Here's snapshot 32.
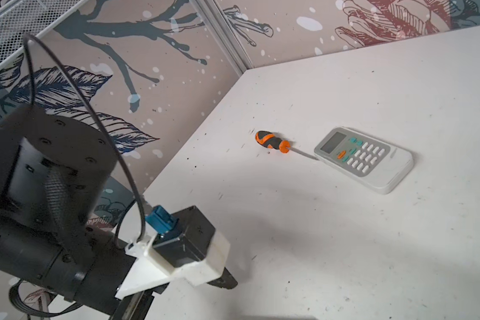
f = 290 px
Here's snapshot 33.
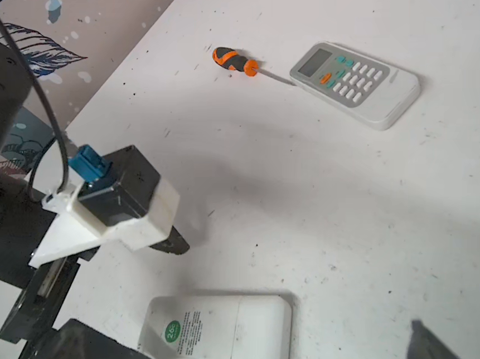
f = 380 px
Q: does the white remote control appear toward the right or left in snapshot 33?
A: right
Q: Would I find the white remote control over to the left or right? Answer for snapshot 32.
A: right
